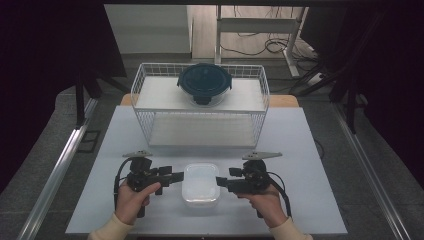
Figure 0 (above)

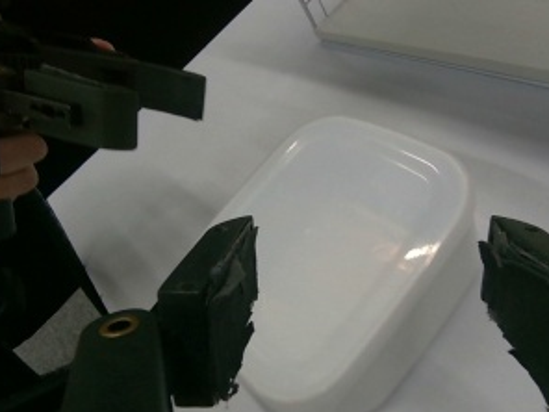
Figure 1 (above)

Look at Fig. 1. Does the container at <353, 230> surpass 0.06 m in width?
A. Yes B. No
A. Yes

